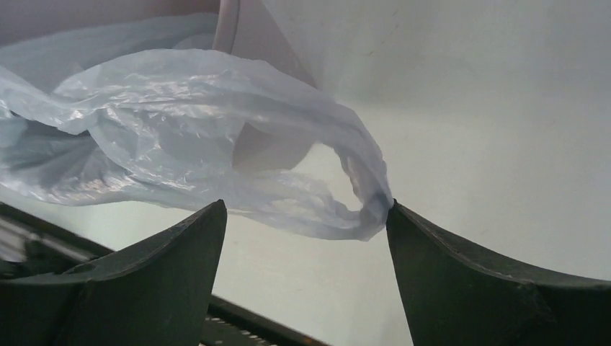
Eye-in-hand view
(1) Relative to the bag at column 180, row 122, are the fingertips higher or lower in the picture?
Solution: In the picture, the fingertips appear lower than the bag at column 180, row 122.
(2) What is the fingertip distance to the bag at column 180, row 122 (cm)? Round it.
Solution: The gap from the gripper tips to the bag at column 180, row 122 is around 9 cm.
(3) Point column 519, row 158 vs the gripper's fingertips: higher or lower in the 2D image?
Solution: In the 2D image, point column 519, row 158 appears higher than the gripper's fingertips.
